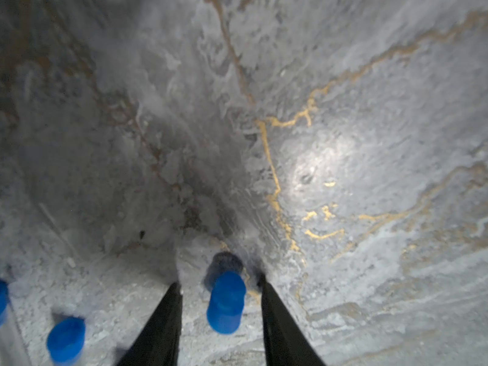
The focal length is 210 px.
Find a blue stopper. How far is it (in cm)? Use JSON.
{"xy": [226, 301], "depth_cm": 8.5}
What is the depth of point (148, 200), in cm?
8.3
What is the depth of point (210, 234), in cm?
8.8
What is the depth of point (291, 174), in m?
0.075
